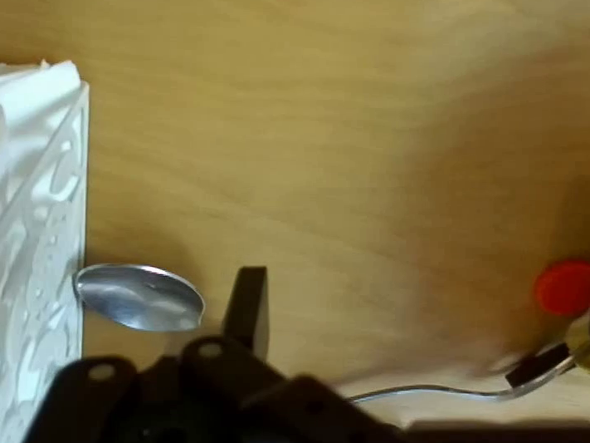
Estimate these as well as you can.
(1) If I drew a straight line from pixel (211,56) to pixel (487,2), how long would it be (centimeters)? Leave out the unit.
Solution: 10.0
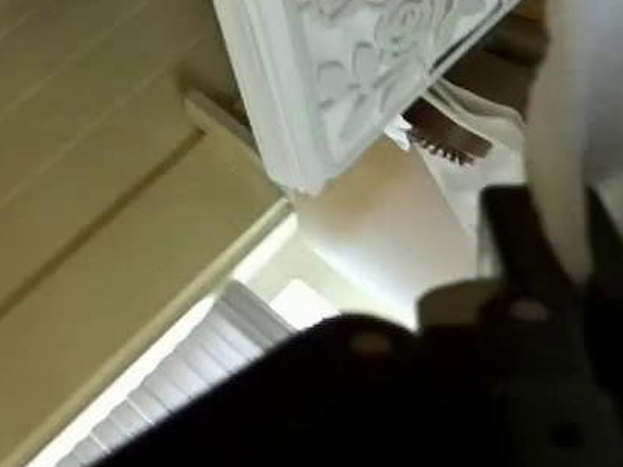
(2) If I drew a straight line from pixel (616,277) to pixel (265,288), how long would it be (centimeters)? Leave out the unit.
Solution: 108.2
